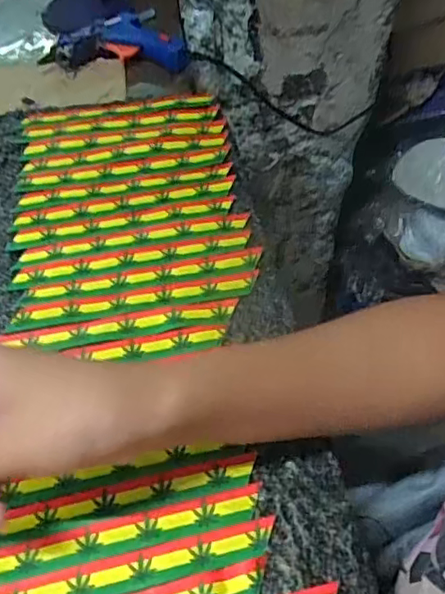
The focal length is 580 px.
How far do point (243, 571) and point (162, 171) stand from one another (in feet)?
1.048

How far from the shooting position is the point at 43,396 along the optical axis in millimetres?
237

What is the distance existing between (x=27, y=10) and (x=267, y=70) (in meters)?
0.292

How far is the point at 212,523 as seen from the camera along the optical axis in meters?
0.319

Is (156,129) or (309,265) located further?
(309,265)

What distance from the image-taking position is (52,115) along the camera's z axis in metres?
0.529

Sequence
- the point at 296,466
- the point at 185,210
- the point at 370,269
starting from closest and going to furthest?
the point at 296,466
the point at 185,210
the point at 370,269

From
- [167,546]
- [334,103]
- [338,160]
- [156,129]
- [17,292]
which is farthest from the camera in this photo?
[338,160]

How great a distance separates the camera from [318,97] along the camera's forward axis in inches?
25.61

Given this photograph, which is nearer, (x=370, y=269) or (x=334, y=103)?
(x=334, y=103)

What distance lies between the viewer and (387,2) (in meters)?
0.579

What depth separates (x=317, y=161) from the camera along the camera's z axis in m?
0.731

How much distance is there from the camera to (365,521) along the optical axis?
0.433 metres

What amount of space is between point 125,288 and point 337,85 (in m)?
0.374

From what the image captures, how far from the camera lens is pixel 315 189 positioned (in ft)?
2.539

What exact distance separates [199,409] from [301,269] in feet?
2.174

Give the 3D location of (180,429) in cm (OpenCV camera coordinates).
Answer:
(-1.9, 6.0, 25.8)

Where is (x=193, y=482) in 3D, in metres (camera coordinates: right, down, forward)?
(-0.017, 0.108, 0.331)

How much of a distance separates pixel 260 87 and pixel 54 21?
0.799 ft

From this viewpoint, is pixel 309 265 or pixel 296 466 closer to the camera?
pixel 296 466

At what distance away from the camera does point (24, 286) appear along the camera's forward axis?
0.417 m

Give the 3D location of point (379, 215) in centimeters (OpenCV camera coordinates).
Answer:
(21.9, -11.4, 82.1)

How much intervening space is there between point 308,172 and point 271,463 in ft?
1.589
